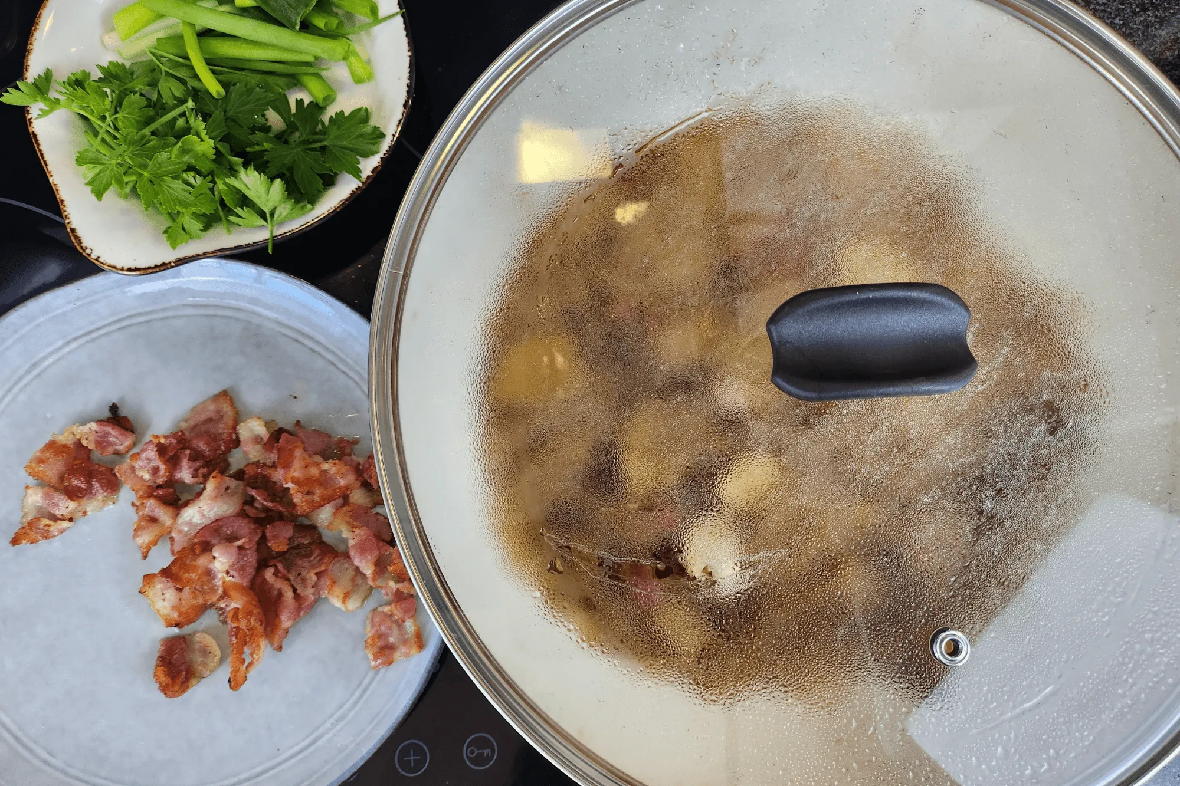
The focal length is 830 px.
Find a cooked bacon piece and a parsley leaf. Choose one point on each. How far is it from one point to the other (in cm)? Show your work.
Cooked bacon piece: pixel (243, 630), depth: about 37.3 cm
Parsley leaf: pixel (264, 203), depth: about 33.6 cm
Offset across the image: about 18.6 cm
Depth offset = 37.3 - 33.6 = 3.7 cm
Straight-line distance = sqrt(offset across the image^2 + depth offset^2) = sqrt(18.6^2 + 3.7^2) = 19.0 cm
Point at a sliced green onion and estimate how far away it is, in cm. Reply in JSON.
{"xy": [235, 50], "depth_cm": 36.1}
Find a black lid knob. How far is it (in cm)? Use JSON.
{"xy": [872, 342], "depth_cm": 23.5}
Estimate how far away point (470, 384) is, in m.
0.271
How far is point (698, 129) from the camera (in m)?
0.268
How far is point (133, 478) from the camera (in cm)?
38.7
